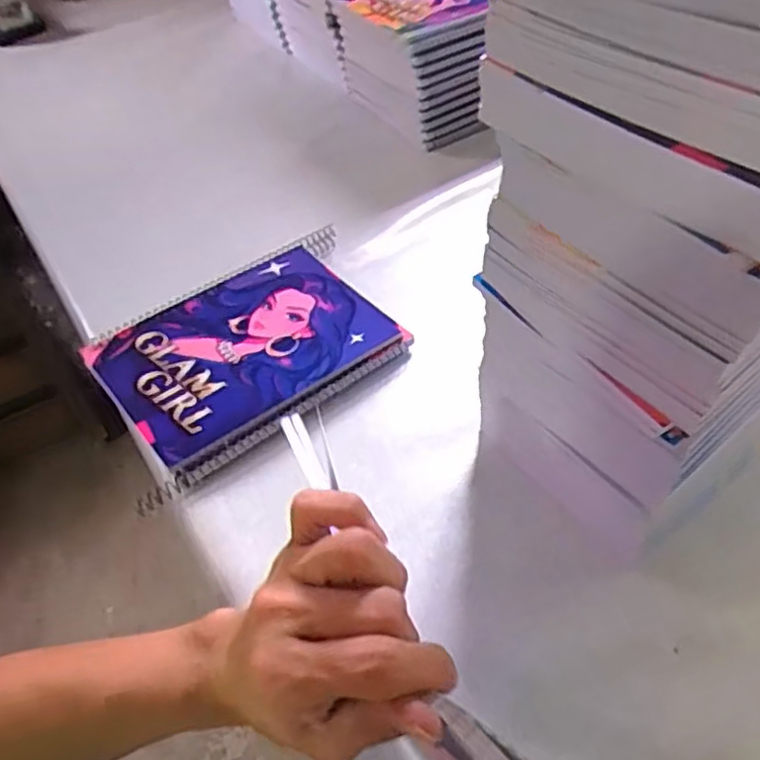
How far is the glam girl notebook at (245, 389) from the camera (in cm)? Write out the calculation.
Edge pixels: (136, 446), (389, 315)
True size ≈ 22.2 cm
Apparent size = √((389 - 136)² + (446 - 315)²) = 285 px
Focal length ≈ 680 px
Depth = focal length · true size / apparent size = 680 · 22.2 / 285 = 53.0 cm
